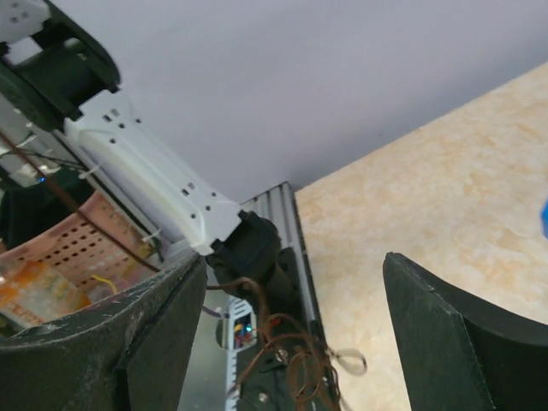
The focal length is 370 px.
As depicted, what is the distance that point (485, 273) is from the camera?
387 millimetres

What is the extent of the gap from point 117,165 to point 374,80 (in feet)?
1.56

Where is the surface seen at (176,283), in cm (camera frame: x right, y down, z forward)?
(-2.9, 2.4, 11.6)

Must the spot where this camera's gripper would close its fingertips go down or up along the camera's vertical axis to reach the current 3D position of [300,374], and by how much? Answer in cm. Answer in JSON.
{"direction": "down", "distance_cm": 17.1}

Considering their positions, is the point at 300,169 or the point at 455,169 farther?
the point at 300,169

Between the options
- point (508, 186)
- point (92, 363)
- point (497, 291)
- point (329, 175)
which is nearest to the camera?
point (92, 363)

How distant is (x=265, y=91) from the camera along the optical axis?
0.67 metres

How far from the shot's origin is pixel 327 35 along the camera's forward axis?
24.59 inches

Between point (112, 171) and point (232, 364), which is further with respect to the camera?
point (112, 171)

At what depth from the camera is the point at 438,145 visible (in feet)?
1.96

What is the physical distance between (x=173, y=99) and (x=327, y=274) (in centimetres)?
41.1

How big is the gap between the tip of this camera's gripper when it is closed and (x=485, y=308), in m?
0.08

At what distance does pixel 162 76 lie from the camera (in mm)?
651

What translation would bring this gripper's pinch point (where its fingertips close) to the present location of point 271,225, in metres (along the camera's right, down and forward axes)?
(-0.011, 0.003, 0.305)

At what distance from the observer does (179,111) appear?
0.69 meters

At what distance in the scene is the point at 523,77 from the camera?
0.61 metres

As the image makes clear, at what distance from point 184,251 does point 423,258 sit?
48.4 centimetres

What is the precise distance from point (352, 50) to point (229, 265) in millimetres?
443

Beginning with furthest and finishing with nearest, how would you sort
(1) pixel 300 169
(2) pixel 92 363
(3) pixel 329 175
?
(1) pixel 300 169, (3) pixel 329 175, (2) pixel 92 363

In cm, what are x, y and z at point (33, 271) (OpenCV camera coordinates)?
(-43.3, 11.9, 70.4)

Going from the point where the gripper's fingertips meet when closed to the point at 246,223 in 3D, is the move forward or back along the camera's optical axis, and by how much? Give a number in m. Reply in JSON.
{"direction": "forward", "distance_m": 0.286}

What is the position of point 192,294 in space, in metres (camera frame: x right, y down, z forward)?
(-0.028, 0.031, 0.132)

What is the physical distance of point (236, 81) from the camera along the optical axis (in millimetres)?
661

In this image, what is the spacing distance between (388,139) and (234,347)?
0.46 meters

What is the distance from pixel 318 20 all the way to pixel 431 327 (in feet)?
2.04

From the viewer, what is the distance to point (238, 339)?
50.6 centimetres

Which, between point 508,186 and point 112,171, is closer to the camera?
point 508,186
